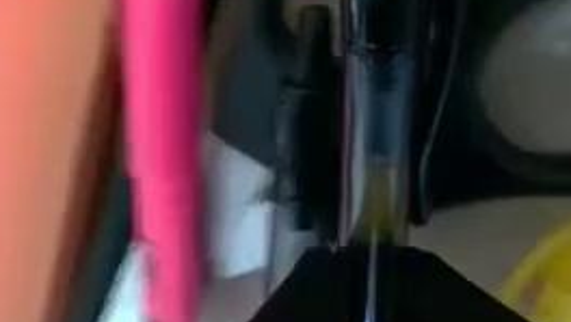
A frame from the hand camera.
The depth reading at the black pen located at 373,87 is 9 cm.
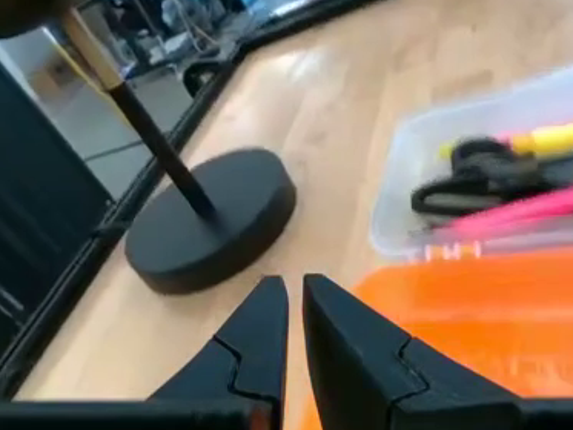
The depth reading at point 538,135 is 31 cm.
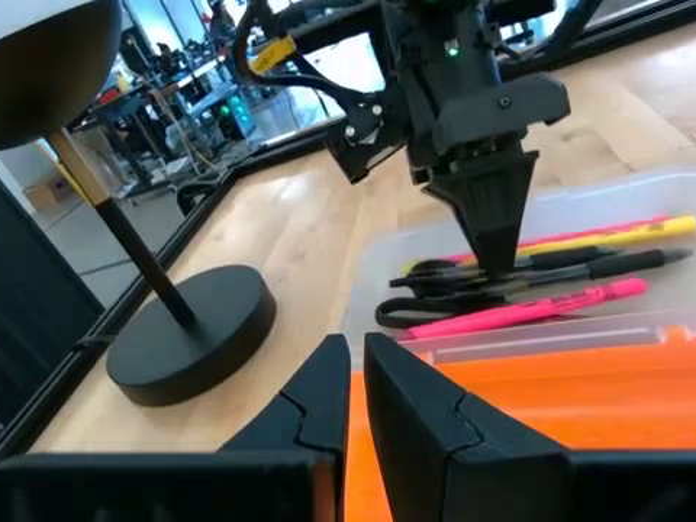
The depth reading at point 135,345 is 39 cm.
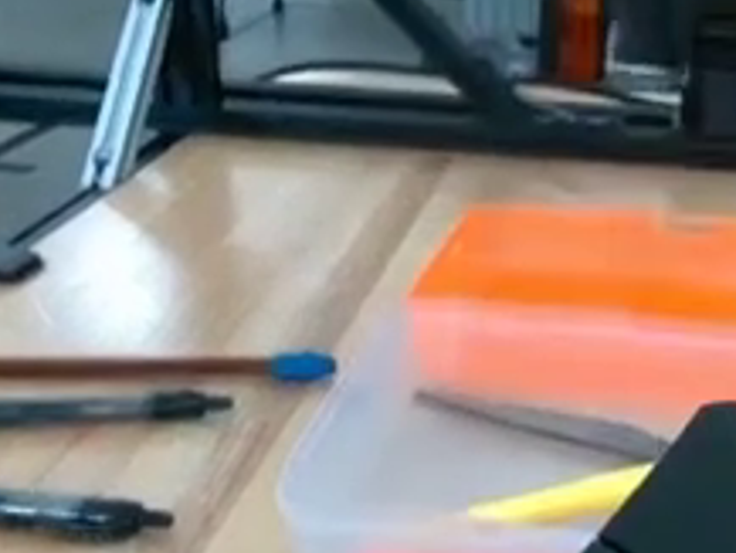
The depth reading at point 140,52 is 71 cm.
